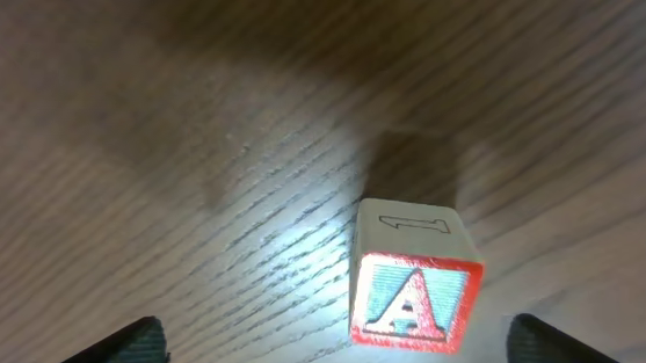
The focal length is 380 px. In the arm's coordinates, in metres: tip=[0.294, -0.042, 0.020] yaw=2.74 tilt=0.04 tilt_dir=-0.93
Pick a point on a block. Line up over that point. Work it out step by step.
Block: pixel (418, 265)
Spot straight below the gripper: (334, 272)
Gap right in the image ≈ 0.021 m
Gap up in the image ≈ 0.023 m
Image right, in the arm's axes = (cos(yaw), sin(yaw)) = (cos(2.74), sin(2.74)) = (-0.920, 0.391)
Image up, in the arm's axes = (-sin(yaw), cos(yaw)) = (-0.391, -0.920)
Move = gap right × image right + gap up × image up = 0.021 × (-0.920, 0.391) + 0.023 × (-0.391, -0.920) = (-0.028, -0.013) m
Goal = tip + move = (0.294, -0.042) + (-0.028, -0.013) = (0.266, -0.055) m
Distance to move = √((-0.028)² + (-0.013)²) = 0.031 m
Lined up to begin with (within 0.02 m)? 0.031 ≥ 0.02, so no
